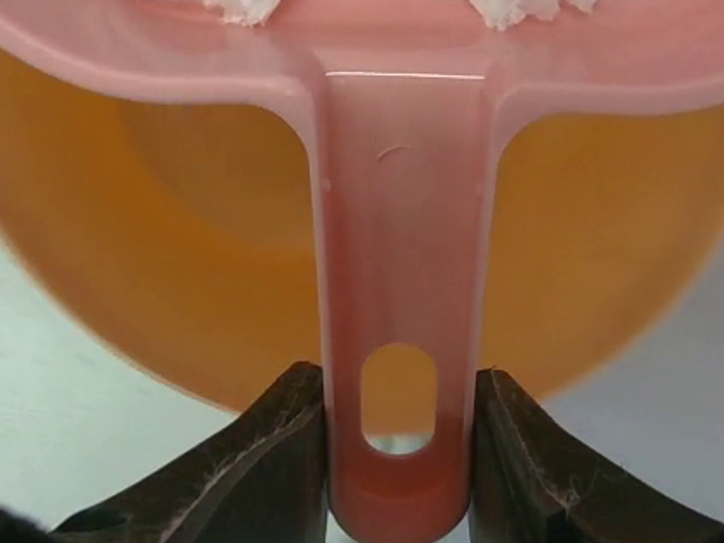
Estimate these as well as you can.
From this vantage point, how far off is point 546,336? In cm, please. Maybe 23.8 centimeters.
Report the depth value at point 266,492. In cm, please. Around 8.1 centimeters.
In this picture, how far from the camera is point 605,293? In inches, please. It's about 9.5 inches away.
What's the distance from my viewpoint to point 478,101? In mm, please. Close to 106 millimeters.
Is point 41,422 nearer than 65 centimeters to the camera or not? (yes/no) yes
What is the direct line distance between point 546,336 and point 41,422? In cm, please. Roughly 30.7 centimeters in a straight line.
